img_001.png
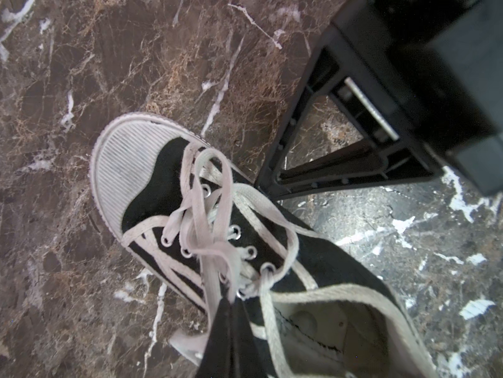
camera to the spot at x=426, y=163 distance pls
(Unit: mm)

Looks like 82 mm.

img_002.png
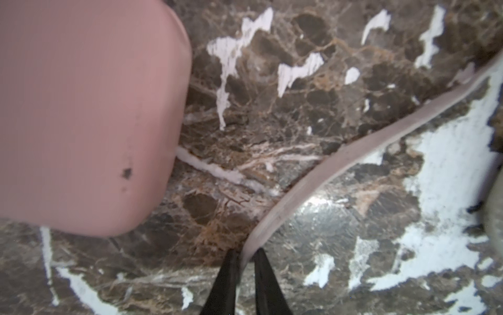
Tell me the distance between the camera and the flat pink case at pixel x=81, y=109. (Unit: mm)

It's about 43 mm away.

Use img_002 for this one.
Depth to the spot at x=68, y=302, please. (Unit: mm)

Its depth is about 100 mm.

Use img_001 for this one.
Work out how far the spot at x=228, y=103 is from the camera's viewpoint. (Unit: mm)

174 mm.

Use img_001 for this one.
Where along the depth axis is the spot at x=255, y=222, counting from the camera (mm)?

126 mm from the camera.

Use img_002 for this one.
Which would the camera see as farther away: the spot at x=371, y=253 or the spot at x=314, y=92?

the spot at x=371, y=253

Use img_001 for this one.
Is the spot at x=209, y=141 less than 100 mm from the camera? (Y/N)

N

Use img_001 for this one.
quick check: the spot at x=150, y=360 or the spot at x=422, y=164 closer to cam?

That's the spot at x=422, y=164.

